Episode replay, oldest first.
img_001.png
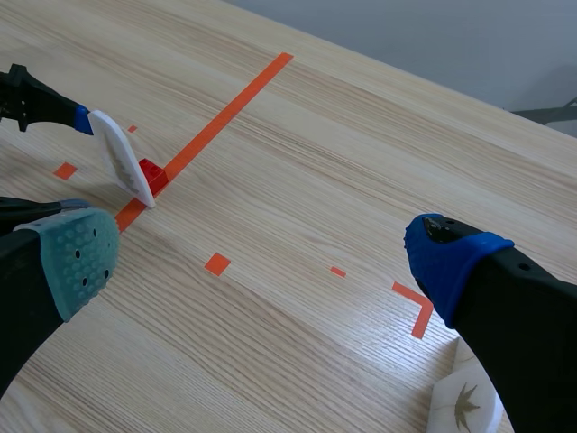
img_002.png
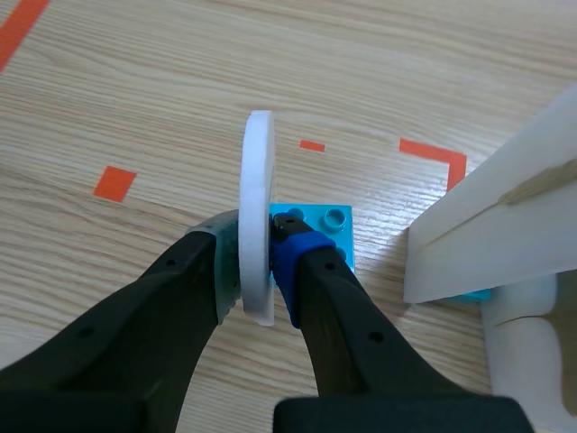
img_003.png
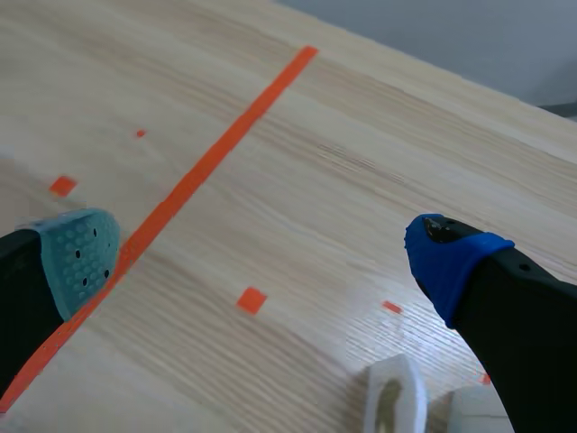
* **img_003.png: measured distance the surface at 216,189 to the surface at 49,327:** 26.5 centimetres
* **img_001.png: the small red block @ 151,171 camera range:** 37.8 centimetres
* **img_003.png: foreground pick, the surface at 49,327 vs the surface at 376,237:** the surface at 49,327
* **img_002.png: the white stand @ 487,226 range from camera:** 12.4 centimetres
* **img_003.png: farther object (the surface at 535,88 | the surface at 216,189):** the surface at 535,88
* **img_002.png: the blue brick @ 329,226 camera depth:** 14.9 centimetres
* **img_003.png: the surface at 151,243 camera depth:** 31.3 centimetres
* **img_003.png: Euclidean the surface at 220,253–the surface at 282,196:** 8.3 centimetres
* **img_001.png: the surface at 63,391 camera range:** 28.7 centimetres
